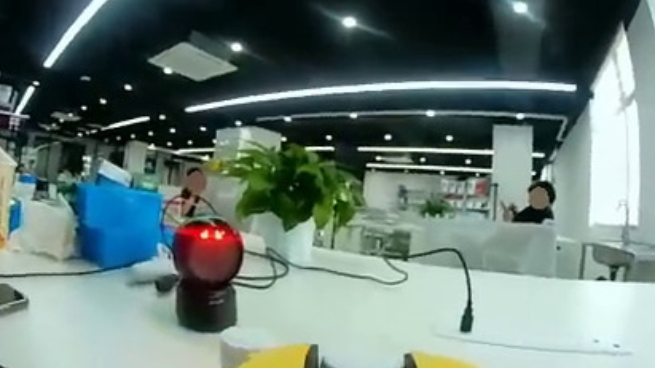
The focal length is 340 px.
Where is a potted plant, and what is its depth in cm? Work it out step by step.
Position in the image: (302, 193)
Edges: (250, 148), (324, 225)
Size in the image = sqrt((324 - 250)**2 + (225 - 148)**2) = 107 px
Actual size ~ 27.3 cm
Depth = focal length * actual size / size in the image = 340 * 27.3 / 107 = 86.7 cm
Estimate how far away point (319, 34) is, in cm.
333.4
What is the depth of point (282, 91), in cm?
455.1
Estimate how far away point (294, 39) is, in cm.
342.6
